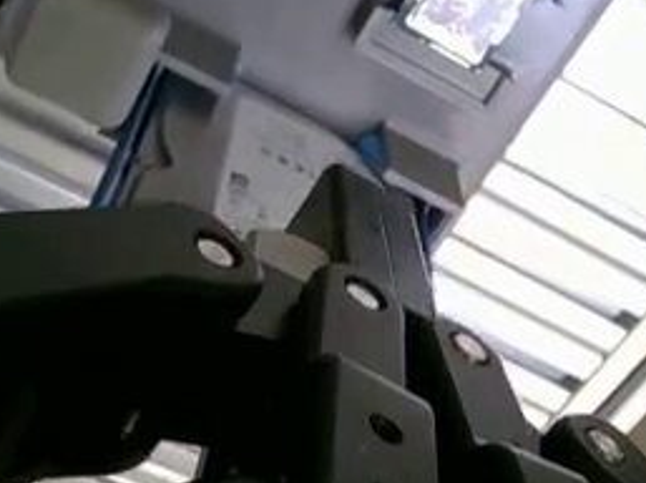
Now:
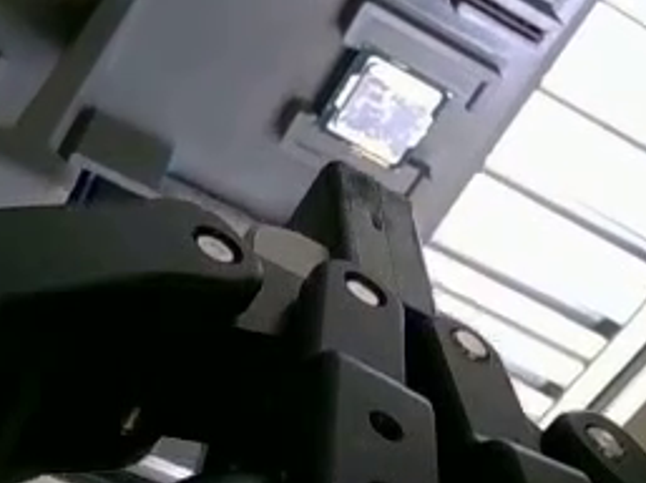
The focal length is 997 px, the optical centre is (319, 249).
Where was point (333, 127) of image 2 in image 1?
[411, 22]
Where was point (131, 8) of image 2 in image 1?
out of view
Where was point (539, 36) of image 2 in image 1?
out of view
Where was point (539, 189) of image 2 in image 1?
[619, 102]
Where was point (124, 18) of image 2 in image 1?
out of view
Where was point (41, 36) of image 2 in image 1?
out of view
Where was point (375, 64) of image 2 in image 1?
out of view
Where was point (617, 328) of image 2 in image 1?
out of view
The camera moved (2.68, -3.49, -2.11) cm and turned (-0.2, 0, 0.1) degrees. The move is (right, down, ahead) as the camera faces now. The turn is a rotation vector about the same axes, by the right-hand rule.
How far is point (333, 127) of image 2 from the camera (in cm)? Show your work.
In image 1: (411, 22)
Lens distortion: small
With the camera's turn undone = (411, 22) rotated by (0.2, 0, -0.1) degrees = (411, 18)
Shift in y = 18 - 127 = -109 px
Pixels from centre = 18 - 249 = -231 px
Depth = (focal length × move down - pixels from centre × move ahead) / shift = (997 × (-3.49) - (-231) × (-2.11)) / (-109) = (-3479.53 - 487.41) / (-109) = -3966.94 / (-109) = 36.4 cm
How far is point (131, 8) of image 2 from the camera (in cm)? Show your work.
In image 1: out of view, so can't triangulate
Depth by eye ≈ 35.1 cm
